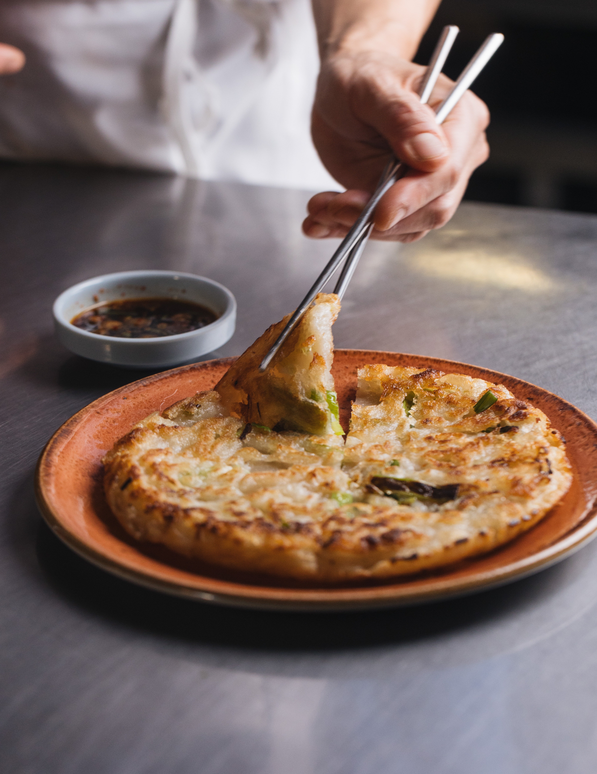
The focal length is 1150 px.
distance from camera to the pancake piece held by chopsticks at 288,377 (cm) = 47
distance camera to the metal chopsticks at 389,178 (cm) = 55
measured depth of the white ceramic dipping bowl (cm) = 59
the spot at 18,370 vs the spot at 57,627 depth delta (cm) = 17
